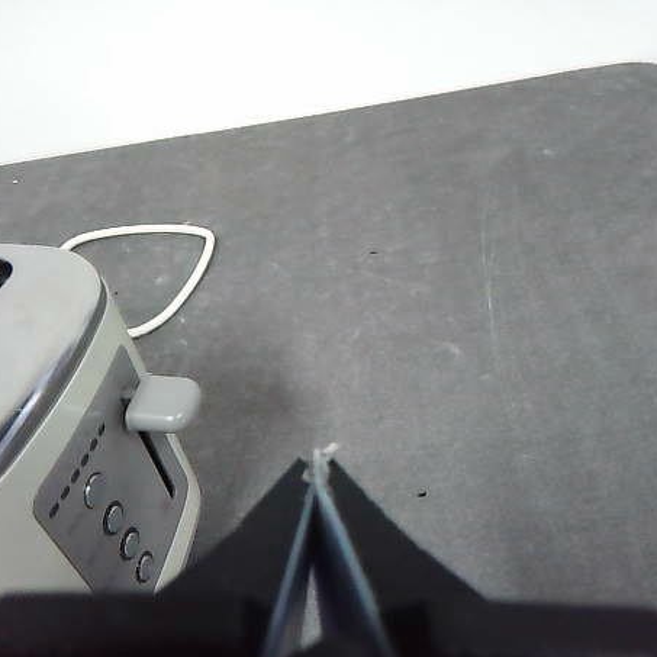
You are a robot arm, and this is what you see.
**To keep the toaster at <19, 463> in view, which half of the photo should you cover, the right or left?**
right

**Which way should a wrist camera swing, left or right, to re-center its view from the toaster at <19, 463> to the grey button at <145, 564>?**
right

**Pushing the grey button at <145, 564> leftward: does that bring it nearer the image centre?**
no

